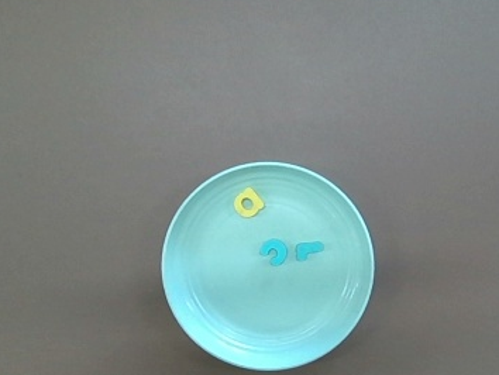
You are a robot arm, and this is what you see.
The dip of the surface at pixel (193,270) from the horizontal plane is 26 deg.
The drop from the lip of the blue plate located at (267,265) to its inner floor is 2.1 cm.
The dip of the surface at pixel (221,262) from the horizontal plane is 1 deg.
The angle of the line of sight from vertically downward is 4 deg.
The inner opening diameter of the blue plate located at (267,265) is 18.5 cm.
